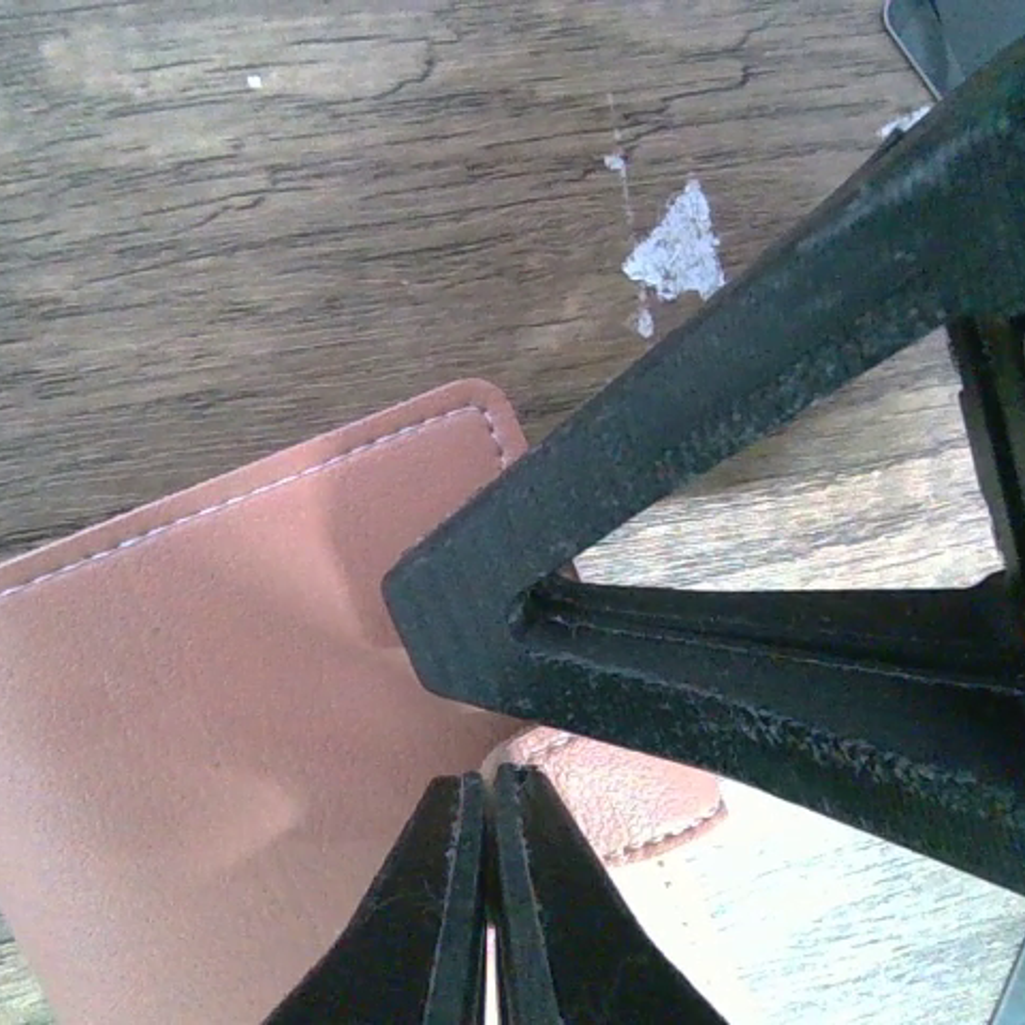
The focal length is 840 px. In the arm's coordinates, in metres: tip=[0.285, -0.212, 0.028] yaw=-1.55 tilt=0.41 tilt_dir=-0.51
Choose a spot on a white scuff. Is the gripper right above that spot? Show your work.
White scuff: at (673, 261)
Spot straight below the gripper: (455, 755)
Error right in the picture ≈ 0.032 m
Error up in the picture ≈ 0.069 m
Picture right, in the arm's axes = (cos(yaw), sin(yaw)) = (cos(-1.55), sin(-1.55)) = (0.021, -1.000)
Picture up, in the arm's axes = (-sin(yaw), cos(yaw)) = (1.000, 0.021)
Move = error right × picture right + error up × picture up = 0.032 × (0.021, -1.000) + 0.069 × (1.000, 0.021) = (0.070, -0.031) m
Goal = tip + move = (0.285, -0.212) + (0.070, -0.031) = (0.355, -0.243) m
Distance to move = √(0.070² + (-0.031)²) = 0.077 m
Lined up (within 0.02 m)? 0.077 ≥ 0.02, so no
